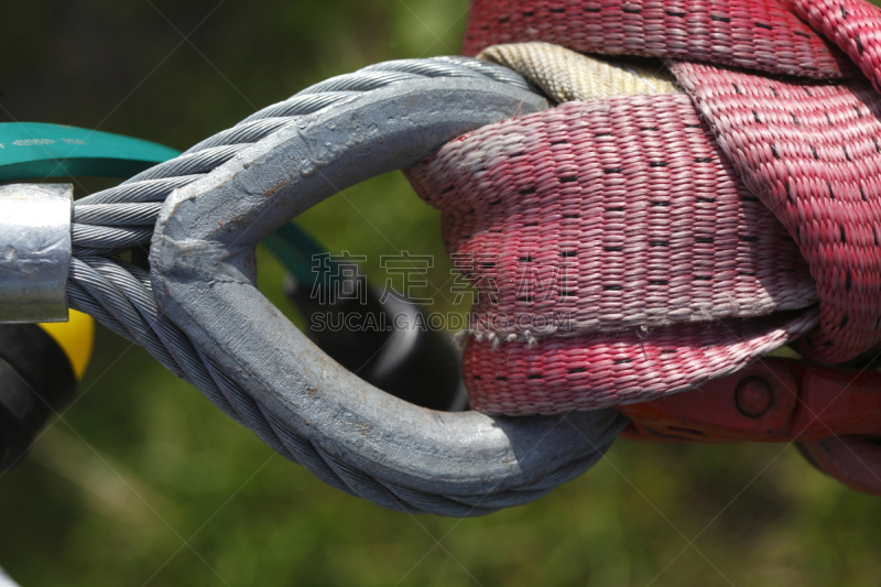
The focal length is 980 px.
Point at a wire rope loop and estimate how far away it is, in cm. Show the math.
Position in the image: (295, 366)
Endpoints: (259, 141), (470, 514)
Apparent span = sqrt((470 - 259)^2 + (514 - 141)^2) = 429 px
True span ≈ 9.5 cm
Depth = focal length * true span / apparent span = 980 * 9.5 / 429 = 21.7 cm
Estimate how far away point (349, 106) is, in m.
0.214
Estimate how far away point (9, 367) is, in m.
0.261
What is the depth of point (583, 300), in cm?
21.0
